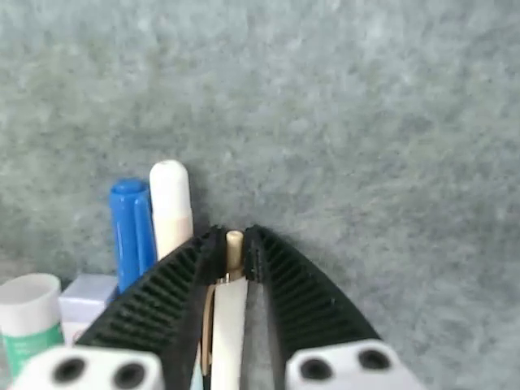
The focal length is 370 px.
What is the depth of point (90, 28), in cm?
10.1
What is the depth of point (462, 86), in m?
0.09
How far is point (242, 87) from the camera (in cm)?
10.1
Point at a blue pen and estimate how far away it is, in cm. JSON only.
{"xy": [128, 199], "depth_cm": 10.8}
